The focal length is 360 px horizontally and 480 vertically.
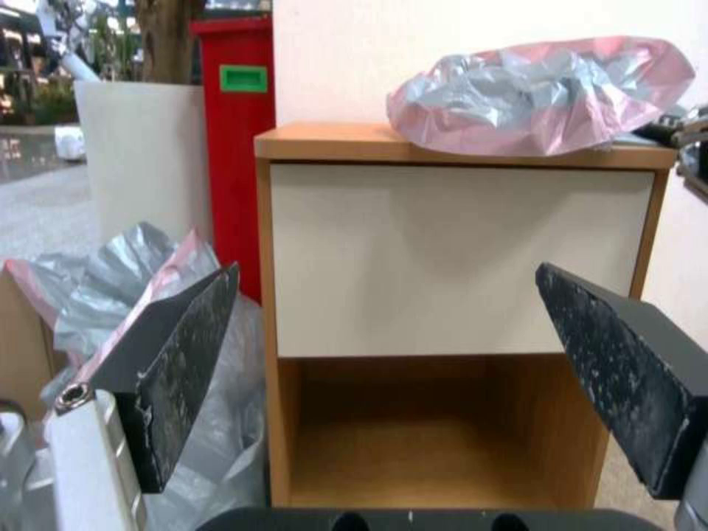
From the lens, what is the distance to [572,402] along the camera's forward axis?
1.536 ft

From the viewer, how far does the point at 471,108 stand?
27.6cm

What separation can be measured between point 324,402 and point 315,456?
11.0 centimetres

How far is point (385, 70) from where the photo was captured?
0.634 m

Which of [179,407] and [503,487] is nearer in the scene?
[179,407]

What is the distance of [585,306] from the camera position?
0.328ft

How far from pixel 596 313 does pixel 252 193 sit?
30.31 inches

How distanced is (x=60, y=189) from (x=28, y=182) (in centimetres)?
38.9

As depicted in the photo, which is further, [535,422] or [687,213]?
[687,213]

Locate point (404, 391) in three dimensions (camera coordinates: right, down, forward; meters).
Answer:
(0.094, 0.183, 0.696)

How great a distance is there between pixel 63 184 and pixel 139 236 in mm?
2687

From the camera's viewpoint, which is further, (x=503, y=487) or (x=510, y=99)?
(x=503, y=487)

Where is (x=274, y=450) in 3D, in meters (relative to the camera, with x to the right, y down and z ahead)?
(-0.088, 0.151, 0.391)

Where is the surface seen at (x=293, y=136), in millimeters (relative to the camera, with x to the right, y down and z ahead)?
(-56, -86, 322)

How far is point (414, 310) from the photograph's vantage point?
0.360 metres

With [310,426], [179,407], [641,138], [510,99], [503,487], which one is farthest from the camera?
[310,426]

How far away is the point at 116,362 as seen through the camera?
7.4 cm

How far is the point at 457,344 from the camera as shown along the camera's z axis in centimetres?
37.3

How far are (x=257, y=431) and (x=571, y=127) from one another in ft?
1.353

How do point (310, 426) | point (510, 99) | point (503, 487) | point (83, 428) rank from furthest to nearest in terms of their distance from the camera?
1. point (310, 426)
2. point (503, 487)
3. point (510, 99)
4. point (83, 428)

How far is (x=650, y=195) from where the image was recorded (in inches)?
13.15

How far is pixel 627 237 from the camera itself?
34.5 centimetres

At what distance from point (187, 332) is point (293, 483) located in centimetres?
48.4
